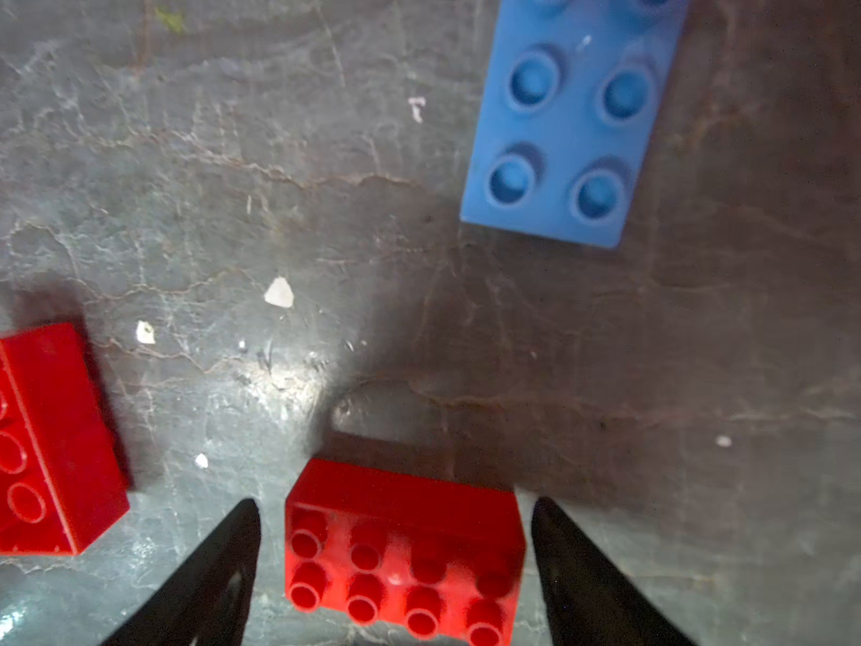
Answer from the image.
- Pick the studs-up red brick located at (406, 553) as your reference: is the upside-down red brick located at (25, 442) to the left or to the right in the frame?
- left
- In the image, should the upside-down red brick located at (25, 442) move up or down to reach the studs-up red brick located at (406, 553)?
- down
